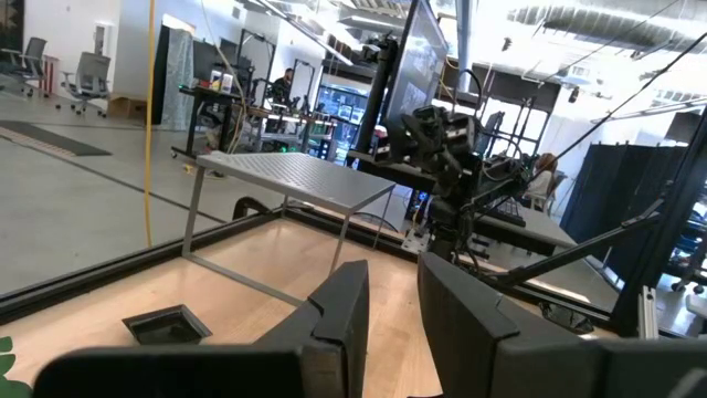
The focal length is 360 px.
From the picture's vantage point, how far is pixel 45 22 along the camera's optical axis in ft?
15.22

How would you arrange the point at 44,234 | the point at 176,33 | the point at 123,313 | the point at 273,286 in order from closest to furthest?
the point at 123,313 → the point at 273,286 → the point at 44,234 → the point at 176,33

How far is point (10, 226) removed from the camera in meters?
2.02

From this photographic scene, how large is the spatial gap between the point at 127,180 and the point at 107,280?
3342mm

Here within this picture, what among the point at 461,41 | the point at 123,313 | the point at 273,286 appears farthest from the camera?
the point at 461,41

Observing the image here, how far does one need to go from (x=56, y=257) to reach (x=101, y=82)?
13.131 feet

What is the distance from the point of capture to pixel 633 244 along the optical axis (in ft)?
2.48

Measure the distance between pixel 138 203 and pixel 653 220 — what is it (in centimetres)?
310.3

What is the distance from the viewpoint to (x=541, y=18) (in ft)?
12.08

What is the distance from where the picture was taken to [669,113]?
405.8 cm

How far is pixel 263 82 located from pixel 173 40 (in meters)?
1.11

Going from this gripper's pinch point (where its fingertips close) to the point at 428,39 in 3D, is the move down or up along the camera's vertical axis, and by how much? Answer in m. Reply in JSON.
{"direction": "up", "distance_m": 0.621}

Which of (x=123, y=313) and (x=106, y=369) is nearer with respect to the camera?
(x=106, y=369)

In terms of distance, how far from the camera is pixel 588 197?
459.8cm

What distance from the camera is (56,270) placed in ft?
5.73

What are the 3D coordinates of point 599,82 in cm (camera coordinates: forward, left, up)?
(415.7, -285.2, 141.2)

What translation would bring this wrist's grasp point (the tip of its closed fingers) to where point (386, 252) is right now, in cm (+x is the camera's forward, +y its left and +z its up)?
(66.8, -5.4, -8.9)

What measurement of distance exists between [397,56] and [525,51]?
379.5 cm

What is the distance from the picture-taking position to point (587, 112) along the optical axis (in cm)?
427.5

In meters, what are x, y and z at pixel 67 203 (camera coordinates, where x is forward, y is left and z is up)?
(2.466, 2.013, -0.009)

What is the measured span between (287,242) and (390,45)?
82.7cm

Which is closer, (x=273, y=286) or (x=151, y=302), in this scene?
(x=151, y=302)

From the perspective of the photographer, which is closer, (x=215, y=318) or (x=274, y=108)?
(x=215, y=318)

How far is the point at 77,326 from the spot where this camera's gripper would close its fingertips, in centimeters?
37.7

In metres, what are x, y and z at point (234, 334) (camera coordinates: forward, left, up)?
(0.393, 0.134, -0.145)

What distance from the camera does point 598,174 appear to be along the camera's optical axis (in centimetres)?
454.7

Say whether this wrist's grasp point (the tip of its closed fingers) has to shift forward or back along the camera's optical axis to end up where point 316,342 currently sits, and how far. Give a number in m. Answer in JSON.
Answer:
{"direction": "back", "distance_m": 0.052}
